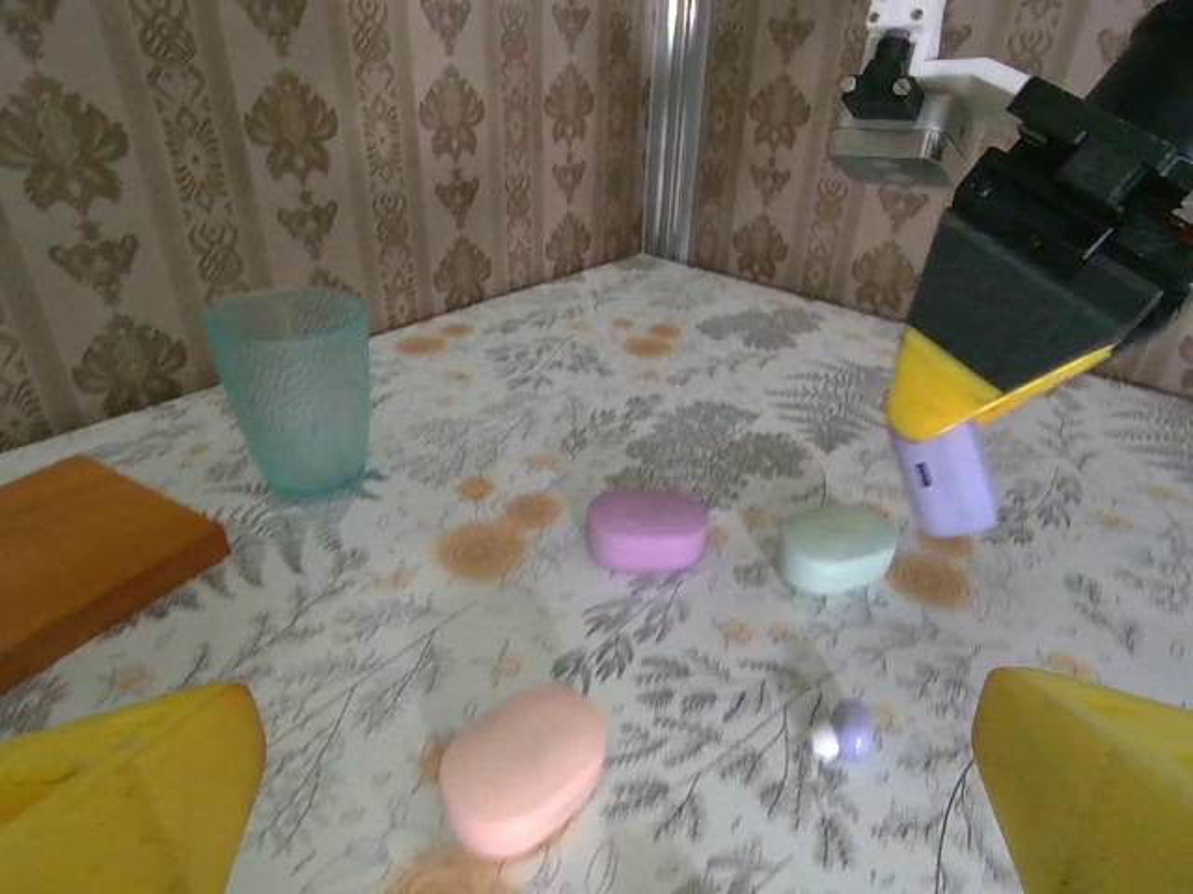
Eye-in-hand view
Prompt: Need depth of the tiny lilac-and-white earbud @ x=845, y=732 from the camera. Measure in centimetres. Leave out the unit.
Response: 26.1

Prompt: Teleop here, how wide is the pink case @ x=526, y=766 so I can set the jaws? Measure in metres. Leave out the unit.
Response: 0.059

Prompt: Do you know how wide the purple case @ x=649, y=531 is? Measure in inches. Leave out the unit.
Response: 2.3

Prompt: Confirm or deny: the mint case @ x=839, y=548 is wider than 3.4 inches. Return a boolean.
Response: false

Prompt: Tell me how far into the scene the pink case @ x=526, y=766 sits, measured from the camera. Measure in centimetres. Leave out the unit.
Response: 22.9

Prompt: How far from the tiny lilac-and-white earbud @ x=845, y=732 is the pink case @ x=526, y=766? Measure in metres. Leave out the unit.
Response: 0.117

